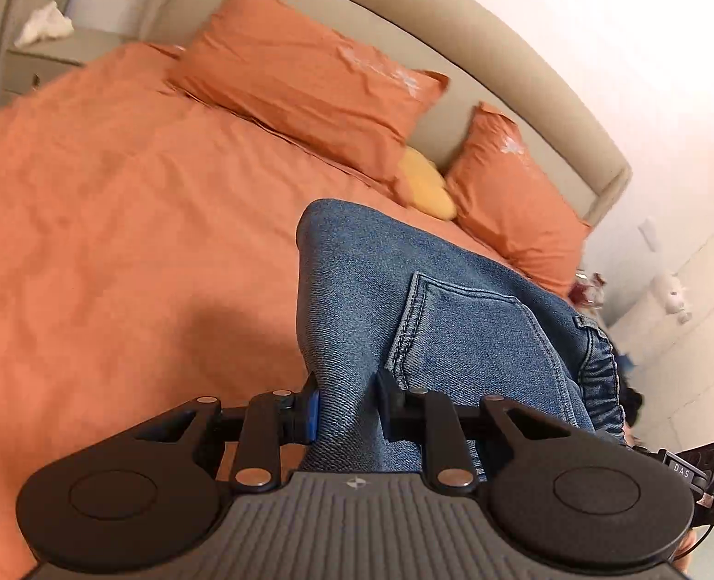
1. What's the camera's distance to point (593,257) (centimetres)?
around 149.6 cm
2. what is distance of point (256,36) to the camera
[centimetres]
around 62.4 cm
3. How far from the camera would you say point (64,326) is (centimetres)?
around 23.4 cm
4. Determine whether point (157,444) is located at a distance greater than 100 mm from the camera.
nope
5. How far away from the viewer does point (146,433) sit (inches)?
around 2.8 in
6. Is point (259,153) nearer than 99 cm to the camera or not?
yep
